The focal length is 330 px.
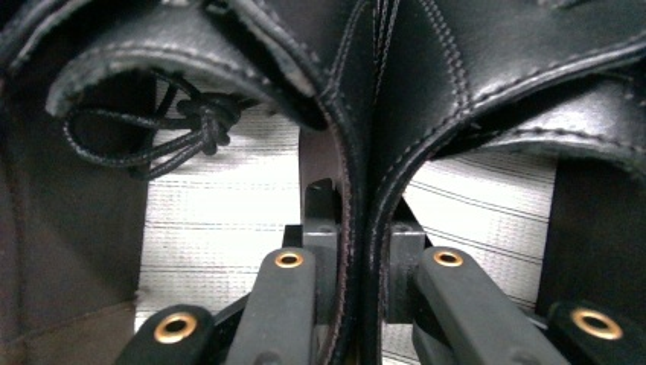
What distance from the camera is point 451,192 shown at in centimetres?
21.9

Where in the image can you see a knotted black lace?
[201,120]

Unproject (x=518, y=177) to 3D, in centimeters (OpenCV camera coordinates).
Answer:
(13.2, -0.3, 22.1)

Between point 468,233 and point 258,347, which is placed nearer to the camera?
point 258,347

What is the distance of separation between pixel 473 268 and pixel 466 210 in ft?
0.530

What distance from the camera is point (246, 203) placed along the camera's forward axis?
8.28 inches

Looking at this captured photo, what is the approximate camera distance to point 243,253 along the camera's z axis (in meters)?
0.209

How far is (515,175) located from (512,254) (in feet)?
0.174

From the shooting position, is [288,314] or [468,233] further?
[468,233]

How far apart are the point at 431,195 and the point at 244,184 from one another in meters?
0.122

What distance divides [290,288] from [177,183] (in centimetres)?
16.9

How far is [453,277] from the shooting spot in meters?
0.068

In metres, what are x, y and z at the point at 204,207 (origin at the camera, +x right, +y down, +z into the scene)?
(-0.074, 0.016, 0.209)

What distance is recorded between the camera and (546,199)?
0.221 metres

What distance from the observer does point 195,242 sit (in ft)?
0.682

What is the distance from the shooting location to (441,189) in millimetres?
219

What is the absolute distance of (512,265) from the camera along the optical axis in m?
0.219
